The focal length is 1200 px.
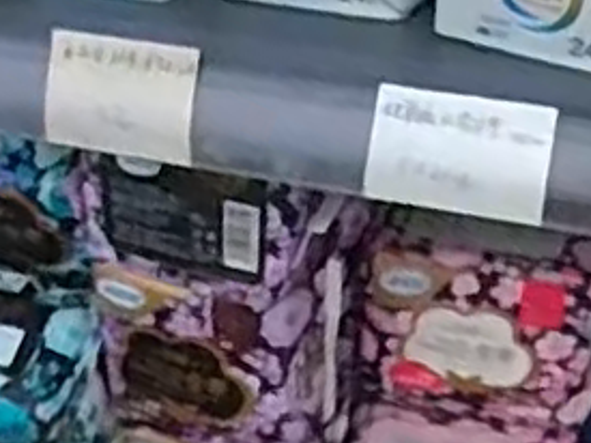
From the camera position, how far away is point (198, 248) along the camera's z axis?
567mm

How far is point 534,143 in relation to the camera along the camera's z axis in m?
0.449

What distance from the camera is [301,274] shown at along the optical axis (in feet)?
1.892

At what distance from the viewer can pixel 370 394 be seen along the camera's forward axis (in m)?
0.694

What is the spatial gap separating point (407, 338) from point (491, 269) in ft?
0.208

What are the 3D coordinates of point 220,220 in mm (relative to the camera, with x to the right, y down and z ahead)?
(-35, -1, 554)

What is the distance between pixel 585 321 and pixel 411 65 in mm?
189

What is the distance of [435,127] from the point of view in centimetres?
46.3

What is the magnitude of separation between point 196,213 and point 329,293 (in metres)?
0.087

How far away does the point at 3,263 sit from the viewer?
0.672 m

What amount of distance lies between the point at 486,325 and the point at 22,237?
0.843 ft

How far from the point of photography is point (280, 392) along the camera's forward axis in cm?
60.9

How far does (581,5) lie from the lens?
46.2 centimetres

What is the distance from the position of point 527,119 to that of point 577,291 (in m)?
0.188

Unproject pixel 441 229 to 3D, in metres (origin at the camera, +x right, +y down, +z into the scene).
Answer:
(0.080, 0.004, 0.657)

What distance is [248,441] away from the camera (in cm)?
62.8

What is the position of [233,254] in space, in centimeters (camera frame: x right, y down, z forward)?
(-2.9, 1.6, 56.1)
